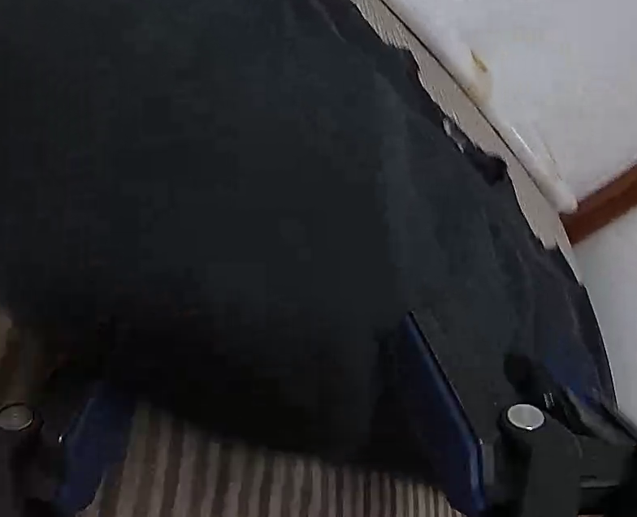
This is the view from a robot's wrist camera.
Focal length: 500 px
Of the surface at (230, 439) and the surface at (501, 468), the lower depth value goes to the surface at (501, 468).
Looking at the surface at (357, 494) and the surface at (630, 56), the camera sits closer to the surface at (357, 494).
The camera sees the surface at (439, 36) at a depth of 0.577 metres.
Looking through the camera, the surface at (524, 462) is about 0.071 metres away.
The surface at (70, 455) appears at a camera distance of 0.068 metres.
